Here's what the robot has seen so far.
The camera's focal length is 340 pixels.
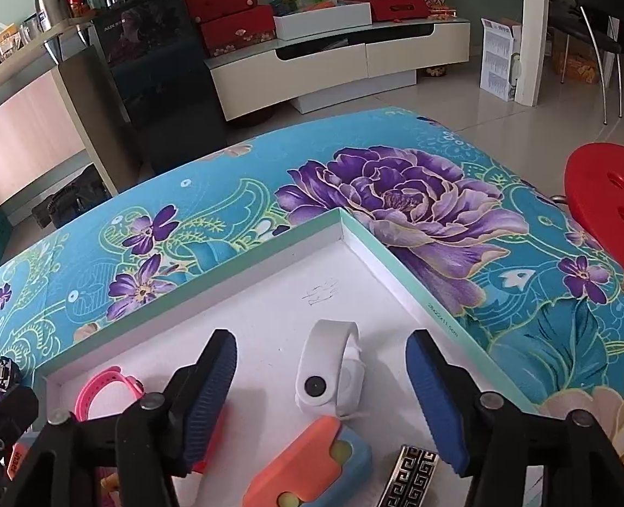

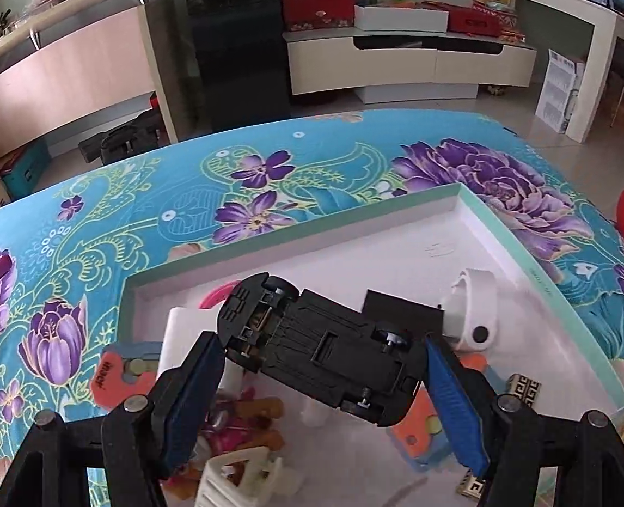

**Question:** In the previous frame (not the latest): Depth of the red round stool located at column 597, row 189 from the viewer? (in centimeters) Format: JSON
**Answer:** {"result_cm": 25.6}

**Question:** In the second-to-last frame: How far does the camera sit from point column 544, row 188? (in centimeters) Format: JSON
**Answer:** {"result_cm": 89.9}

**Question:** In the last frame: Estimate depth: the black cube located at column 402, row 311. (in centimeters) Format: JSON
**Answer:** {"result_cm": 19.0}

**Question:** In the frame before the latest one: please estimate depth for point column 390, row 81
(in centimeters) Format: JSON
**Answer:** {"result_cm": 140.6}

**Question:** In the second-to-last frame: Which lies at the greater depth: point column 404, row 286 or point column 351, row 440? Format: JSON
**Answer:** {"result": "point column 404, row 286"}

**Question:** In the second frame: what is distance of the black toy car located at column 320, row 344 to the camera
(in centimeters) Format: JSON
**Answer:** {"result_cm": 10.6}

